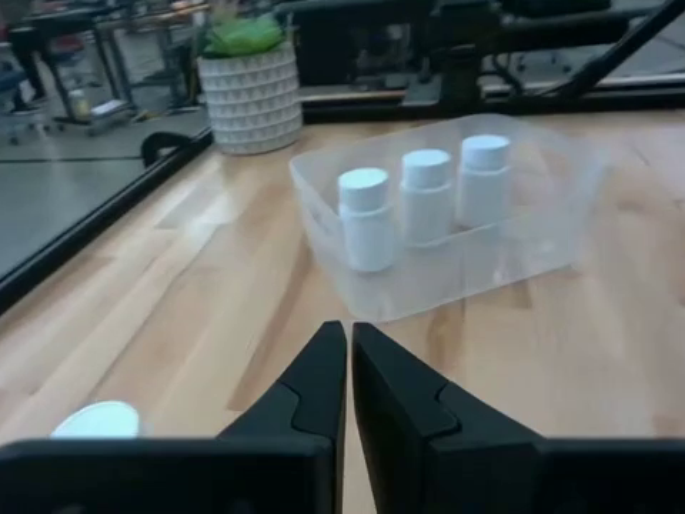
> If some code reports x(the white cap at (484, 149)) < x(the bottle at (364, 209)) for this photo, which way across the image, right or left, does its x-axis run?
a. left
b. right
a. left
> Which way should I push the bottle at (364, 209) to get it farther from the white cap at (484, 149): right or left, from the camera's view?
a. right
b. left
b. left
